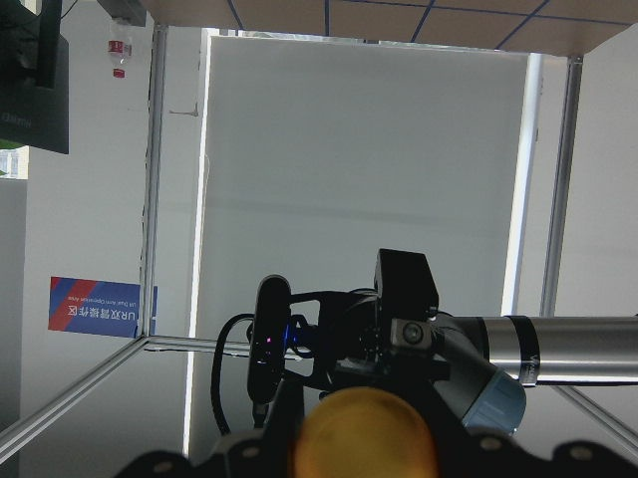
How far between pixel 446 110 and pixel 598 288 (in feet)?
3.933

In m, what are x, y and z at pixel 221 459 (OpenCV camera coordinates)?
(-0.023, 0.052, 0.109)

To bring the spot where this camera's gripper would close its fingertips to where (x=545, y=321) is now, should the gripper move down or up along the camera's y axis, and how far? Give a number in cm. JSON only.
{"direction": "down", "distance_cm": 3.5}

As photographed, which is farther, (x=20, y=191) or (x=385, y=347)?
(x=20, y=191)

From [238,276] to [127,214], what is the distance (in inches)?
25.97

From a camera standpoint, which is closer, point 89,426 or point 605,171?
point 605,171

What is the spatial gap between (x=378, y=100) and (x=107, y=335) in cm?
188.1

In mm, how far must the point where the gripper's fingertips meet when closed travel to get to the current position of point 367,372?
92

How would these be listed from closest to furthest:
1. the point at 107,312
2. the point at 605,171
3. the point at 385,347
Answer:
the point at 385,347 → the point at 605,171 → the point at 107,312

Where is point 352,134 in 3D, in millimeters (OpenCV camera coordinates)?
(158, -527, 2345)

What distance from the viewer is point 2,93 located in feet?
3.283

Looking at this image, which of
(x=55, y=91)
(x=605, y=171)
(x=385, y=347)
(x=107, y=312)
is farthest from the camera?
(x=107, y=312)

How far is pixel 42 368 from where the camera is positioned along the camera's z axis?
2515mm

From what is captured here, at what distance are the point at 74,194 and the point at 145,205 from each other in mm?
1368

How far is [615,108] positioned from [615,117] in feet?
0.142

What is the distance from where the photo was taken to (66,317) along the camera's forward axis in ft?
8.136

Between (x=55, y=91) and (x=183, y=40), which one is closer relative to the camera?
(x=55, y=91)

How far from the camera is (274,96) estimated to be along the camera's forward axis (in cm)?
235.2

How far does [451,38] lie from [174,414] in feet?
7.242

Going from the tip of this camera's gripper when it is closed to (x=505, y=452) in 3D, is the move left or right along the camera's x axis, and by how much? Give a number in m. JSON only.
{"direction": "right", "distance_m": 0.031}

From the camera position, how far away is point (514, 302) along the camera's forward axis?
2.353 meters

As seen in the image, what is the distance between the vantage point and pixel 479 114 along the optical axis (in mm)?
2292

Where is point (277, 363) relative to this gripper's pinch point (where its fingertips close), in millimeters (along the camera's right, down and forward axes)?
(-42, 29, 162)

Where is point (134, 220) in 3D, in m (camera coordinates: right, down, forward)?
(-0.973, -0.097, 2.413)

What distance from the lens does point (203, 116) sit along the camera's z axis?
7.837ft

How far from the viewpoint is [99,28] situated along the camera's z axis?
91.36 inches

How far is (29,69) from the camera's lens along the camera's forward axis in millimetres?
1067
